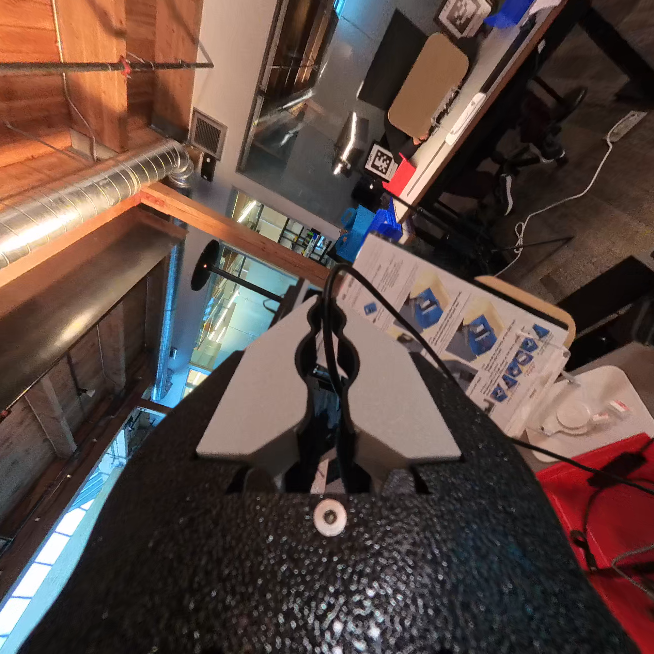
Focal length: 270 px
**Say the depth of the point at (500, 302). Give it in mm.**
Around 540 mm.

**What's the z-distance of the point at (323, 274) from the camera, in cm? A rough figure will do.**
Around 309 cm.

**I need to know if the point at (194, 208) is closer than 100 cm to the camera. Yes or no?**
No.

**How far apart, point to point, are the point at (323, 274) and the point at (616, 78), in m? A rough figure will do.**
Around 2.51 m.

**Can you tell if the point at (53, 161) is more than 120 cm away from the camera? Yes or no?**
Yes.

